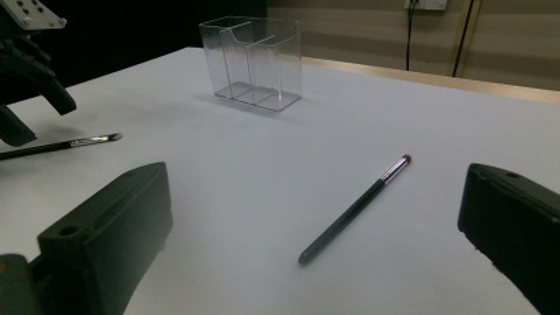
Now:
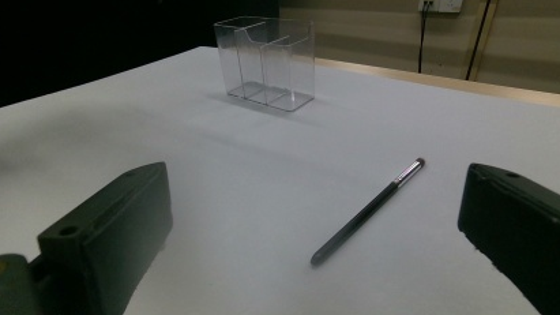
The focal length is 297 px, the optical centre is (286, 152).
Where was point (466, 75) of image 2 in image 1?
[453, 72]
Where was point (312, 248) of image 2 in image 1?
[300, 247]
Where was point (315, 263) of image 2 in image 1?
[303, 262]
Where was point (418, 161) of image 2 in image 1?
[405, 158]
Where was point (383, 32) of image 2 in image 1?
[371, 30]
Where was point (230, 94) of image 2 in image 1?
[218, 95]
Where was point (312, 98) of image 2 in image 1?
[300, 98]
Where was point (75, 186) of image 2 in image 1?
[59, 191]
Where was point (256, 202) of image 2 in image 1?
[244, 203]
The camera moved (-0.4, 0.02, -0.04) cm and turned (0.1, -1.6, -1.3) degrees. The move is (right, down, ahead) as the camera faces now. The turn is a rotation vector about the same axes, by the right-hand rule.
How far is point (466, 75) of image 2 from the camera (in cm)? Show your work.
In image 1: (453, 72)
Lens distortion: small
Without the rotation = (453, 72) rotated by (-0.1, 1.6, 1.3) degrees = (466, 75)
Shift in x = 466 − 466 = 0 px, too small to triangulate
Depth ≈ 135.2 cm
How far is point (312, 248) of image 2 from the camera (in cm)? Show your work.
In image 1: (300, 247)
Lens distortion: small
Without the rotation = (300, 247) rotated by (-0.1, 1.6, 1.3) degrees = (306, 248)
Shift in x = 306 − 312 = -6 px, too small to triangulate
Depth ≈ 20.5 cm
